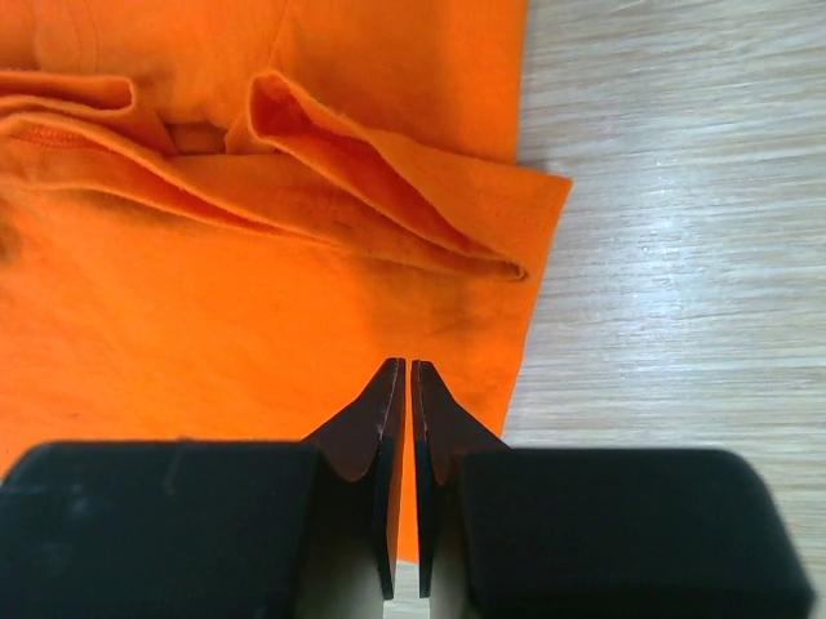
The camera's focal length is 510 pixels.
- Sideways, where's the orange cloth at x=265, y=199 compared to the fingertips?
- Measured left/right from the fingertips, the orange cloth sits 4.1 centimeters to the left.
- What's the range from the camera to the orange cloth?
- The distance between the lens and the orange cloth is 14.7 centimeters.
